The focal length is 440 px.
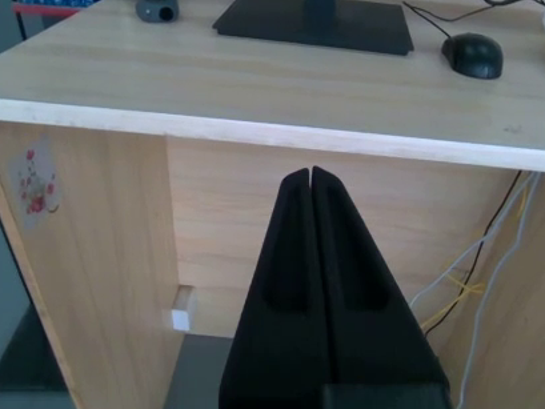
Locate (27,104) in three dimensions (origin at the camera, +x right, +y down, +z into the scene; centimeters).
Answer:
(-18.4, -7.5, 32.1)

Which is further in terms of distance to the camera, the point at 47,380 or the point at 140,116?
the point at 47,380

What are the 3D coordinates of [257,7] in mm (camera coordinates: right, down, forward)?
(-19, -245, 532)

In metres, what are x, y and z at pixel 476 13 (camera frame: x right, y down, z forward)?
(0.292, -0.273, 0.608)

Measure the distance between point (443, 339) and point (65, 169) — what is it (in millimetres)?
1049

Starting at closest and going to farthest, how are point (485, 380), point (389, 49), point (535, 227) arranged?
point (389, 49) < point (535, 227) < point (485, 380)

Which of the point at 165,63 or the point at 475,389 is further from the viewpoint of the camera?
the point at 475,389

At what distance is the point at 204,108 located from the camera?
0.33 meters

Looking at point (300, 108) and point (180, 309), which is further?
point (180, 309)

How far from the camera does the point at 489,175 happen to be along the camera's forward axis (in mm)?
837

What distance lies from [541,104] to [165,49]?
1.169 ft

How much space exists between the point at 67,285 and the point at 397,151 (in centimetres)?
40.8

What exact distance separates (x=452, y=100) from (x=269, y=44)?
198 mm

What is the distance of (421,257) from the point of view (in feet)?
3.26

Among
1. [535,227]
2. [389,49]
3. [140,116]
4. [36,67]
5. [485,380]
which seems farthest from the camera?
[485,380]

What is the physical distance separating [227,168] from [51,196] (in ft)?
1.40

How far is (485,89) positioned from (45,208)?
0.46 metres

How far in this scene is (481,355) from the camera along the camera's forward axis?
964 mm

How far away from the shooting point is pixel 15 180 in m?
0.40

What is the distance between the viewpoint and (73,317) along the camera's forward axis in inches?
20.90

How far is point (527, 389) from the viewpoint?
79.9 centimetres

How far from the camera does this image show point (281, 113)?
13.06 inches

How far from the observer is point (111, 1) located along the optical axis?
550 mm
